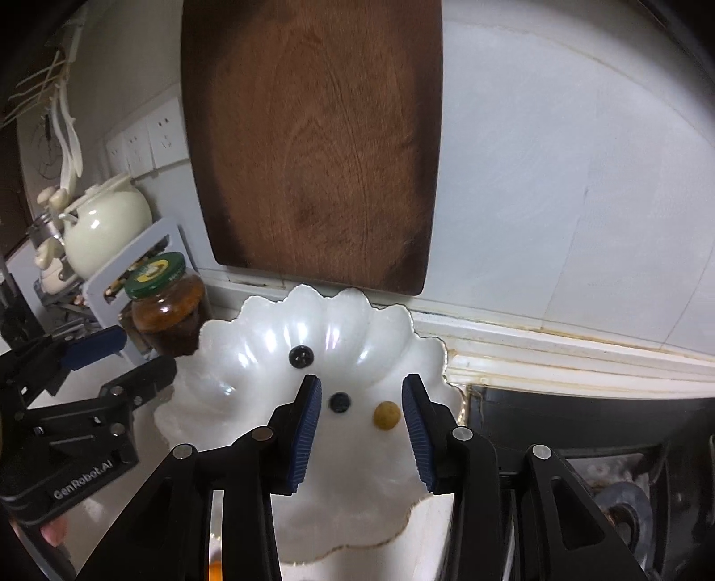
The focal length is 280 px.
Is the white scalloped dish seen at column 250, row 358 less than 21 cm out from the lens?

no

Which is further off, the smaller dark berry seen at column 340, row 402 or pixel column 443, row 462? Answer in a sentence.

For the smaller dark berry seen at column 340, row 402 versus pixel column 443, row 462, the deeper object is the smaller dark berry seen at column 340, row 402.

Along the viewing direction, how far away is the yellow-brown fruit seen at column 387, row 414? Roughly is fine. Answer in a sentence.

The estimated depth of the yellow-brown fruit seen at column 387, row 414 from the camera is 25 cm.

Which of the dark round fruit seen at column 300, row 356 or pixel column 300, row 115 is the shorter distance from the camera? Answer in a sentence.

Between the dark round fruit seen at column 300, row 356 and pixel column 300, row 115, the lens is nearest to pixel column 300, row 115.

How much more remote from the camera is pixel column 515, row 374 than pixel column 289, row 177? Roughly is fine. Answer in a sentence.

The additional distance from the camera to pixel column 515, row 374, beyond pixel column 289, row 177, is 7 cm.

